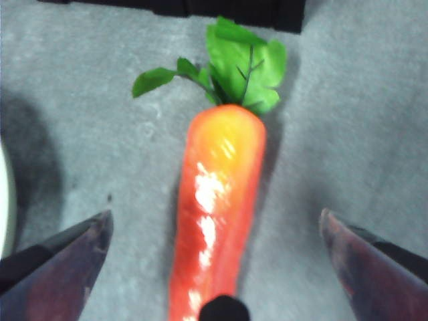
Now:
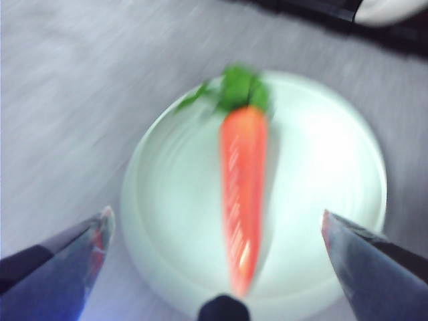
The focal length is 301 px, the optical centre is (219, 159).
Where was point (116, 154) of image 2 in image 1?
out of view
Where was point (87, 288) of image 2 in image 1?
on the gripper
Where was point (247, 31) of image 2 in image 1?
out of view
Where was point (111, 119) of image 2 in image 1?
out of view
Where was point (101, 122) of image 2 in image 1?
out of view
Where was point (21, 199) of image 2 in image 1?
out of view
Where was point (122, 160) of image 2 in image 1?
out of view
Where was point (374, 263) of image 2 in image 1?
on the gripper
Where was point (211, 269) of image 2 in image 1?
out of view
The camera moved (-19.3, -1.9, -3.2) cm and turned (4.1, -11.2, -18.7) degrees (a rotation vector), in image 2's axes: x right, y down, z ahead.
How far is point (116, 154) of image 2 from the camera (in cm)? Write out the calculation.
Same point in image 1: out of view, so can't triangulate
Estimated depth ≈ 29.4 cm
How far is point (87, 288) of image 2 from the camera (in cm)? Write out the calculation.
Same point in image 1: it moves with the camera, so can't triangulate
Estimated depth ≈ 5.5 cm
